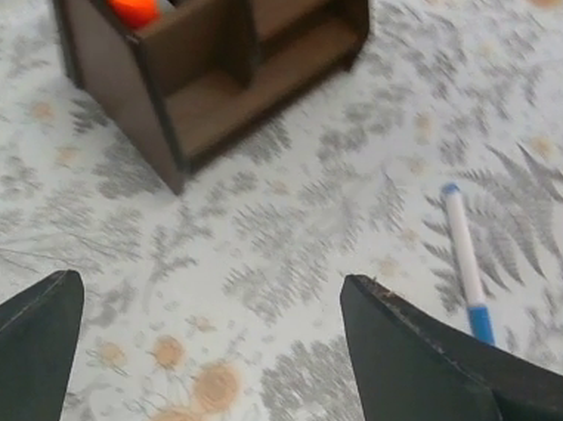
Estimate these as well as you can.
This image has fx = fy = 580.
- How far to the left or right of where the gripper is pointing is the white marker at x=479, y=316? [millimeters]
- 183 mm to the right
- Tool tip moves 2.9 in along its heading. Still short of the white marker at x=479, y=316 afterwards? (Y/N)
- Y
